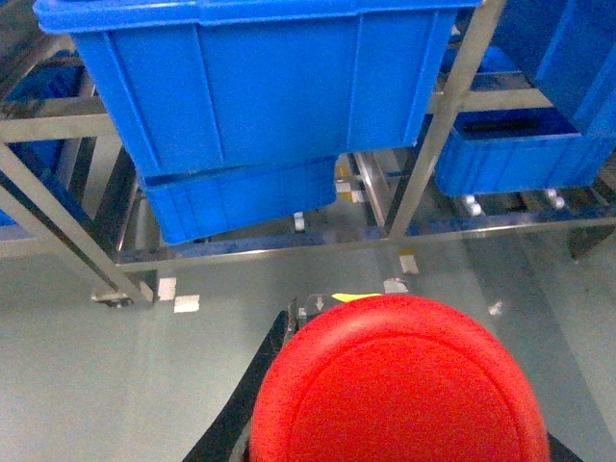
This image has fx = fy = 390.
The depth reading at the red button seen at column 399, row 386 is 0.060 metres.
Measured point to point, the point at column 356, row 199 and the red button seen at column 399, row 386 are 1.234 metres apart.
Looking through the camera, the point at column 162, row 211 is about 0.802 metres away.
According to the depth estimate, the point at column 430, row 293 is 1.124 metres from the camera.
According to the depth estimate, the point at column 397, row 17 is 0.333 metres from the camera.
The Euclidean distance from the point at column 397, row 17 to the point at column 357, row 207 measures 0.935 metres.
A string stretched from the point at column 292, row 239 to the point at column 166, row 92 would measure 0.576 metres.
